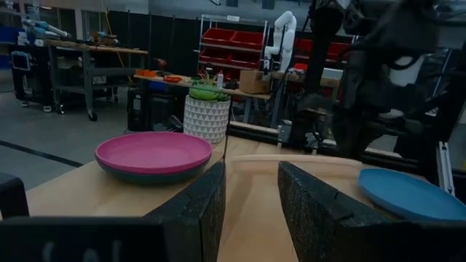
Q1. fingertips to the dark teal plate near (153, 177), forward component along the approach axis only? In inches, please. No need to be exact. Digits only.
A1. 9

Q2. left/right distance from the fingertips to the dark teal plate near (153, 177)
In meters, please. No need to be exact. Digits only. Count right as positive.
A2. -0.13

